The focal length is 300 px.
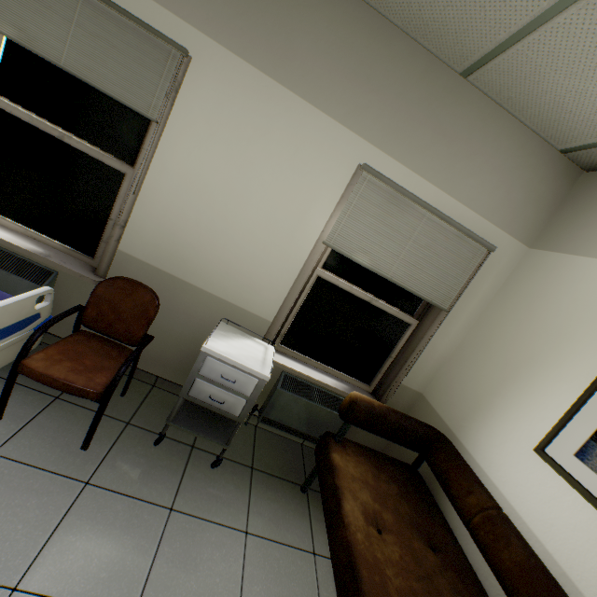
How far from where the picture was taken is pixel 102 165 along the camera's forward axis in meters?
2.25

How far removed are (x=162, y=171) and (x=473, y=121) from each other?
2.34m

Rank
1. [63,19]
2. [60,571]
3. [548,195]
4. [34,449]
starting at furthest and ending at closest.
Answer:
[548,195], [63,19], [34,449], [60,571]

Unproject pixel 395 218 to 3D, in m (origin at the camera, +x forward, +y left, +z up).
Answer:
(2.37, -0.77, 0.63)

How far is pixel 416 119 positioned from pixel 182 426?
9.17ft

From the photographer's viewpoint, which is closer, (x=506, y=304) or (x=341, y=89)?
(x=341, y=89)

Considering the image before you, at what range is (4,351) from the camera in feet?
5.47

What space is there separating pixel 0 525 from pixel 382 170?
3013mm

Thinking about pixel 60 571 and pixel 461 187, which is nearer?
pixel 60 571

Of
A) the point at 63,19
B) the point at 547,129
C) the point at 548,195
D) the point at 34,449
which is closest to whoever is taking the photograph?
the point at 34,449

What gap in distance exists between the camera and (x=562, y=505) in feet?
5.26

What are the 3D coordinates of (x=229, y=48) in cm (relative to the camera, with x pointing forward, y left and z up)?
(200, 46, 167)

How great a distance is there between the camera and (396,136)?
2.23m

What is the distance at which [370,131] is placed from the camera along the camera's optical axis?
2211mm

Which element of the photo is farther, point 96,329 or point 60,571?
point 96,329

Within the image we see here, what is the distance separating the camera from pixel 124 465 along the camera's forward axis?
1.90m

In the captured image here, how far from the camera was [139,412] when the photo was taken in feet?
7.60

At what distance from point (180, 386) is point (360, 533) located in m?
1.80

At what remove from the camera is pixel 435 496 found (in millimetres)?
2297

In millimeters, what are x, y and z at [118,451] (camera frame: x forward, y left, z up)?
(1958, 1184, -1007)

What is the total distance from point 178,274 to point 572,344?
9.21 feet

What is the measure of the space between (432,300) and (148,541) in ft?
8.37

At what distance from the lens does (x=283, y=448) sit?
276 cm
